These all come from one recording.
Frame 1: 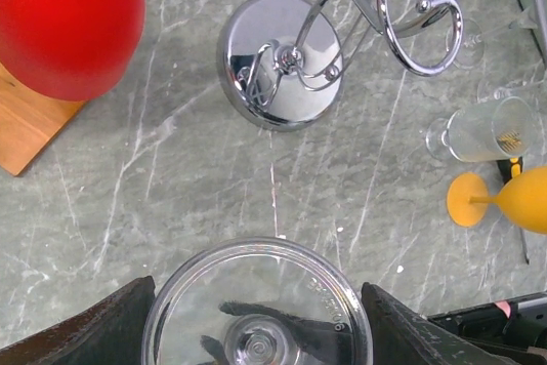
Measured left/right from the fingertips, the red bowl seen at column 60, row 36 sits 9.8 centimetres to the left.
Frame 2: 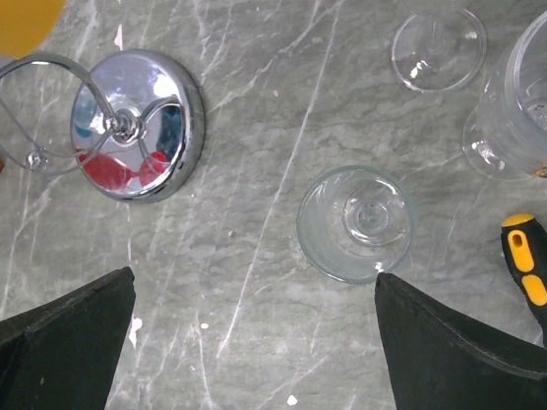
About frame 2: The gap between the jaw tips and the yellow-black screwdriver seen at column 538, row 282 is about 23.6 centimetres.
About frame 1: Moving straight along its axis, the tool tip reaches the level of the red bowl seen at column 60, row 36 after 12.4 centimetres.
